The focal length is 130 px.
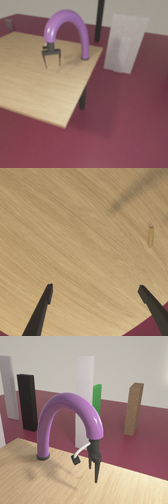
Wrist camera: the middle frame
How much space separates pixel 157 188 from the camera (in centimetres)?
20.9

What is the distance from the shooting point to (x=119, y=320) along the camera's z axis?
0.32m

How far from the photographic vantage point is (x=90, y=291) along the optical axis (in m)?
0.28

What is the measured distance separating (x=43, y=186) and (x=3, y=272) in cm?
19.6

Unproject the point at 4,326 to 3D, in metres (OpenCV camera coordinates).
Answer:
(-0.244, 0.233, 0.322)

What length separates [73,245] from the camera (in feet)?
0.79

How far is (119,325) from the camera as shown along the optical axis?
1.094 ft

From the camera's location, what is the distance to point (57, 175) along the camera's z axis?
0.20m

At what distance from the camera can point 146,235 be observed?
0.24 meters

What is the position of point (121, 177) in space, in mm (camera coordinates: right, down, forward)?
(66, -127, 201)

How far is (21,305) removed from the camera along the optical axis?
28.9 centimetres

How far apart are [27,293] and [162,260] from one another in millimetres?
311

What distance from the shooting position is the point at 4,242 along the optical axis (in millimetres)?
229

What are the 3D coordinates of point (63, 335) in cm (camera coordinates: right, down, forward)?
(-5.5, 24.6, 33.9)

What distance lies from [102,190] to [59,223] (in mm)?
93
